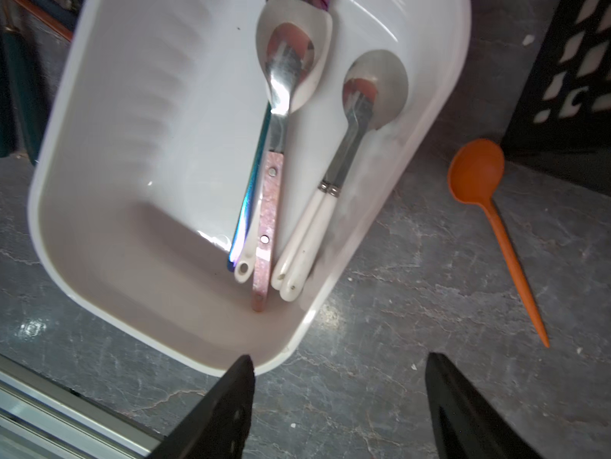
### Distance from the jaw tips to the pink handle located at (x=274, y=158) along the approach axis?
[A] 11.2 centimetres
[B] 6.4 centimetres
[A] 11.2 centimetres

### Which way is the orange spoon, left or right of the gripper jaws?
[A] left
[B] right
[B] right

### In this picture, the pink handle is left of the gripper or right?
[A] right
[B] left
[B] left

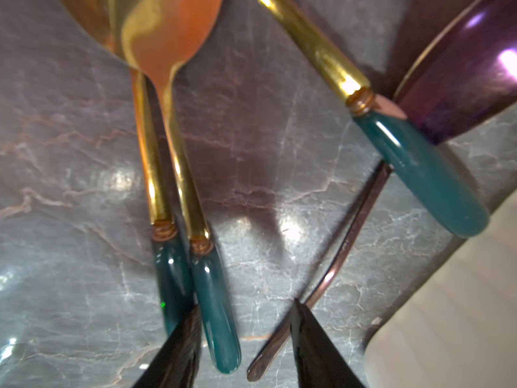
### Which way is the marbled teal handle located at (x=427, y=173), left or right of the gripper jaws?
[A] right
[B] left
[A] right

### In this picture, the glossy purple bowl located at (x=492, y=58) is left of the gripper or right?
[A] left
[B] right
[B] right

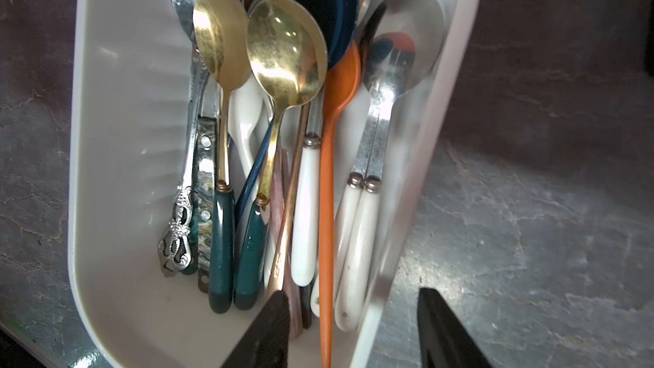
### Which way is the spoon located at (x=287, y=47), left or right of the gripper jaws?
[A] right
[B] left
[B] left

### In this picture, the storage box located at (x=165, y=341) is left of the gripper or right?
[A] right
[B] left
[B] left

